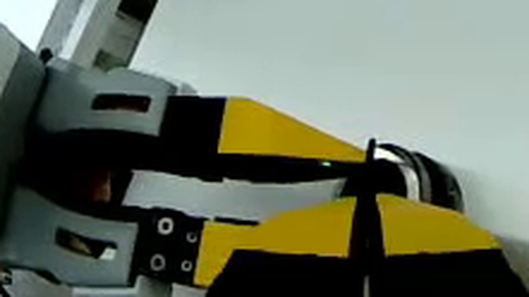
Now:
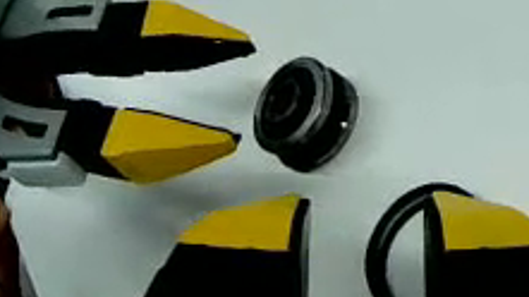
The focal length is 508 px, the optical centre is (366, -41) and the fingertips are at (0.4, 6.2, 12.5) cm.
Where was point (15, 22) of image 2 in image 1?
[53, 110]
